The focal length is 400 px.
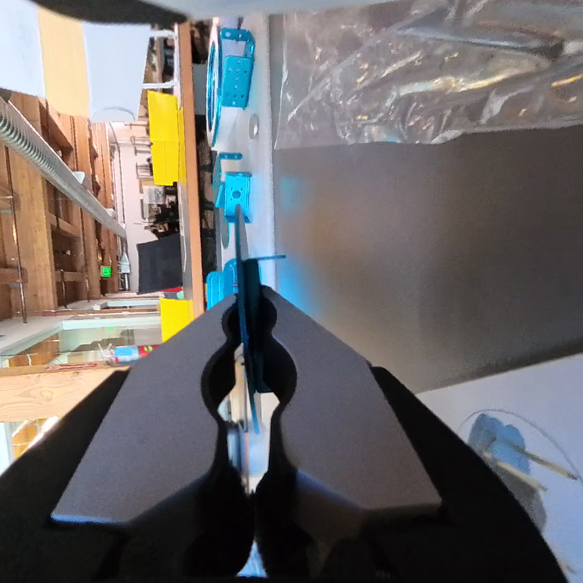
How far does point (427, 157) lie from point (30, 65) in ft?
4.395

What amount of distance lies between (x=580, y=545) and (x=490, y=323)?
0.184 ft

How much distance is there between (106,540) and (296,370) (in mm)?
52

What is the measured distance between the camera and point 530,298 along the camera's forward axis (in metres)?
0.108

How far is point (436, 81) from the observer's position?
14.2cm

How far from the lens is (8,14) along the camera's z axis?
1.075 m

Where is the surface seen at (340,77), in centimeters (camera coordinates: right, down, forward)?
(2.0, -9.3, 19.3)

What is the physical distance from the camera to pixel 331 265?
0.225m

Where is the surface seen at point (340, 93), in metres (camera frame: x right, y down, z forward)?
(0.020, -0.087, 0.193)

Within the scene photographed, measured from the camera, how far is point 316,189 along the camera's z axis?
0.245 meters

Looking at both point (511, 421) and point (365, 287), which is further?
point (365, 287)

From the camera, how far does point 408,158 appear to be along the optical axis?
6.20 inches

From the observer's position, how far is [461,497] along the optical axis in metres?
0.067

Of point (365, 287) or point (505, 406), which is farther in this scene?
point (365, 287)

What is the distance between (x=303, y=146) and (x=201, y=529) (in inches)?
9.11

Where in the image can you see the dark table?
(503, 255)

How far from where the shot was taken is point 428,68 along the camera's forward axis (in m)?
0.145

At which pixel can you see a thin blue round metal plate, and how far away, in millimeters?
(243, 280), 114 millimeters
